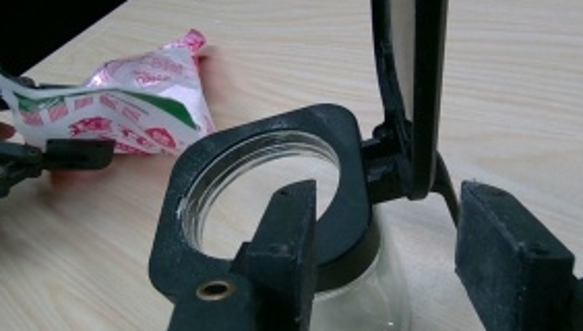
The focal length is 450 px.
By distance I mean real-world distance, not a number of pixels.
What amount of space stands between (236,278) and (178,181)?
0.104 metres

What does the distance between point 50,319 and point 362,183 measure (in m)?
0.214

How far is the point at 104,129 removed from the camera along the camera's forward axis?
30.9 centimetres

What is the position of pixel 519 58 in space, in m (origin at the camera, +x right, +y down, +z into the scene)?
(0.148, -0.070, 0.279)

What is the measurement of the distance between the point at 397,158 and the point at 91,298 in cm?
20.5

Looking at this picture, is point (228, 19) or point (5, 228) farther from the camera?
point (228, 19)

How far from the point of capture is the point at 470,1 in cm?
34.5

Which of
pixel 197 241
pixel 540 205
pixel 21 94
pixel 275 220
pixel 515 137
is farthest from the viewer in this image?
pixel 21 94

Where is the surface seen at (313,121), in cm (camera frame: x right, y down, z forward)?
(0.9, -1.6, 16.9)

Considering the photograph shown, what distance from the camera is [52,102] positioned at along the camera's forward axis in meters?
0.300

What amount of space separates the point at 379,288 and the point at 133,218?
0.171 m

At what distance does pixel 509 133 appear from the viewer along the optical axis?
0.239 metres

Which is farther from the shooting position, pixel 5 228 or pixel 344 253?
pixel 5 228

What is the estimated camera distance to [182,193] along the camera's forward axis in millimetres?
166

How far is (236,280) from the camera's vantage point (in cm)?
7.2

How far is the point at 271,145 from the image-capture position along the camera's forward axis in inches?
6.96

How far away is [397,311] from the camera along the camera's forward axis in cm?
19.0

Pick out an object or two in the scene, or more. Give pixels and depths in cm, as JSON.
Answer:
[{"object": "bag", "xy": [133, 100], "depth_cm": 28.2}, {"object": "jar", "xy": [356, 303], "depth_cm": 19.9}]
